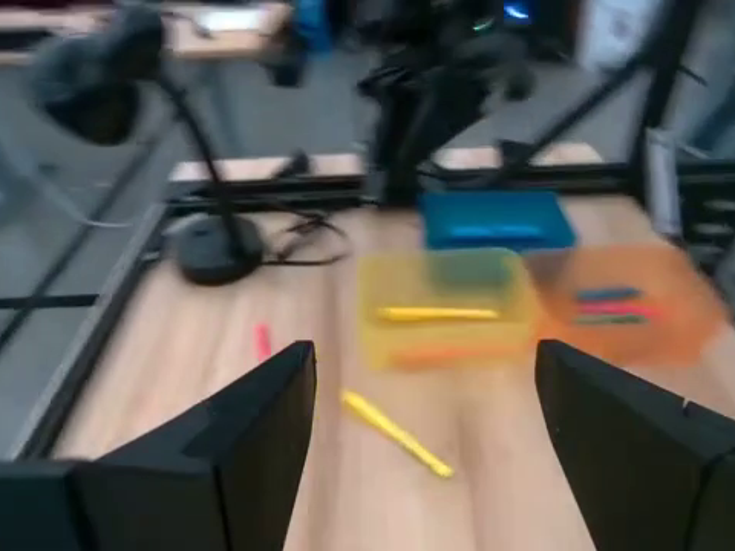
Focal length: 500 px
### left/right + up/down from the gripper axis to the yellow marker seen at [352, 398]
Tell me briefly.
You'd move 1.7 inches to the left and 8.9 inches down.

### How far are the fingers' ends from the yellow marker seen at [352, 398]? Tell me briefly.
The yellow marker seen at [352, 398] is 15.8 inches away.

